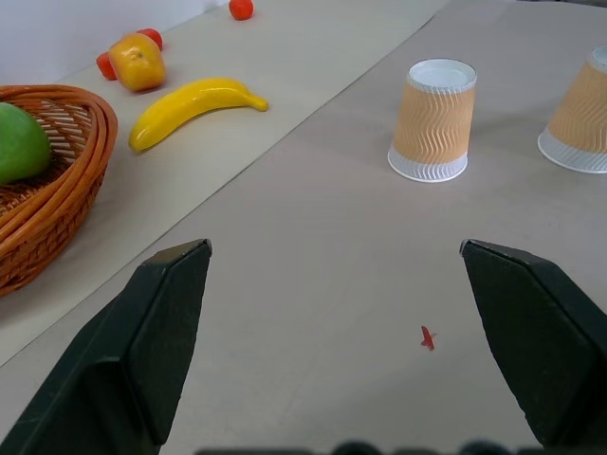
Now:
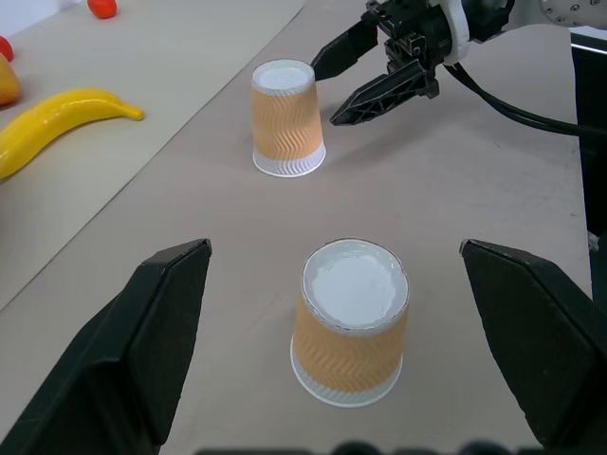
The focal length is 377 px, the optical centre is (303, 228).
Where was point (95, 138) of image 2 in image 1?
[224, 124]
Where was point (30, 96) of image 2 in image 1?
[173, 82]
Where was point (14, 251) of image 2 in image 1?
[141, 220]
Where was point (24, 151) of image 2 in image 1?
[161, 128]
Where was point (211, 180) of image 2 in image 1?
[337, 176]
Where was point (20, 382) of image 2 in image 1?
hidden
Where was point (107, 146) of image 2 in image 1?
[235, 132]
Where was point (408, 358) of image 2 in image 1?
hidden
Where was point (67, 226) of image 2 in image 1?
[191, 202]
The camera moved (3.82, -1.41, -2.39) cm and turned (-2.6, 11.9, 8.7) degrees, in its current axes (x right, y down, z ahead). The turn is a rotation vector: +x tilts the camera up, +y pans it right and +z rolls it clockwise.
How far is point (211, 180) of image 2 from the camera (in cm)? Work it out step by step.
Match in image 1: (337, 176)
Lens distortion: small
Corrected for the turn = (337, 176) rotated by (2.6, -11.9, -8.7) degrees = (249, 160)
Parallax in x = 249 - 211 = 38 px
Pixels from centre = 249 - 303 = -54 px
Depth = (focal length * move right - pixels from centre * move ahead) / parallax = (377 * 3.82 - (-54) * (-2.39)) / 38 = (1440.14 - 129.06) / 38 = 1311.08 / 38 = 34.5 cm
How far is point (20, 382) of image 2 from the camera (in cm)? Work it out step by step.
Match in image 1: hidden, so can't triangulate
Estimated depth: about 23.5 cm
